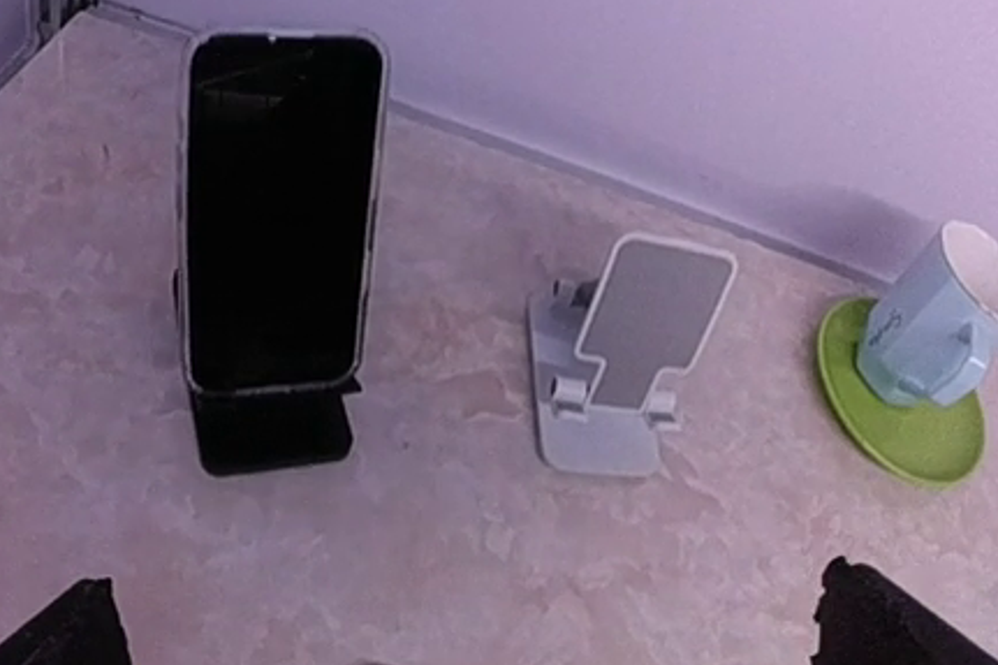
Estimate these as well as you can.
Query: Which way must you shift to be aligned with the cup: left or right? Tell me briefly.
Result: Measured against the claw, the cup lies right.
Query: how much to nudge the hand left or right for the phone at (283, 128)
(Unit: meters) Use a full sentence.
Result: Seen from the wrist camera, the phone at (283, 128) is offset from the fingertips by 0.064 m left.
Query: Along the approach vector, what's the offset from the TCP to the cup (meters)? Use a full sentence.
Result: The remaining forward travel before the fingers are even with the cup is 0.283 m.
